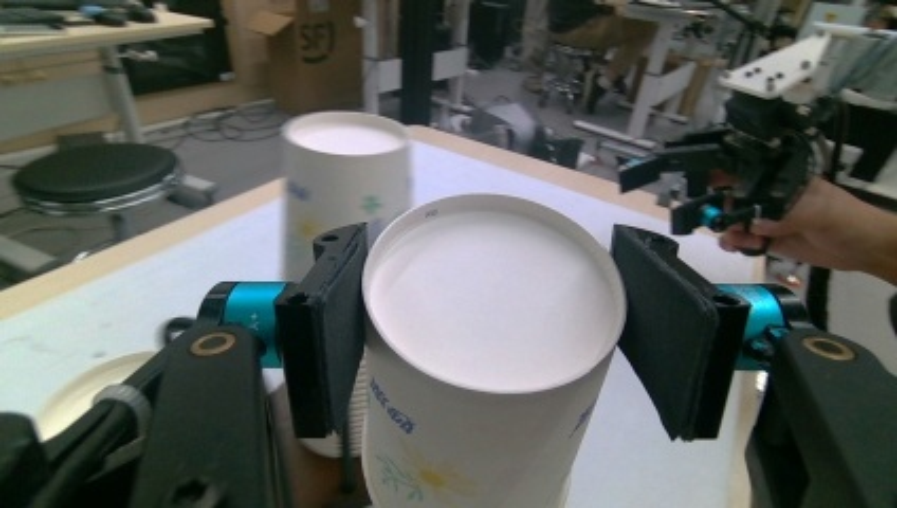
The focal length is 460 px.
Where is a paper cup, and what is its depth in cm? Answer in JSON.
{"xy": [348, 161], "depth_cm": 18.1}
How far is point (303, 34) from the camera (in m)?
2.38
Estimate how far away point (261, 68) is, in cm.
273.1
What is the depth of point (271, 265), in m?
0.44
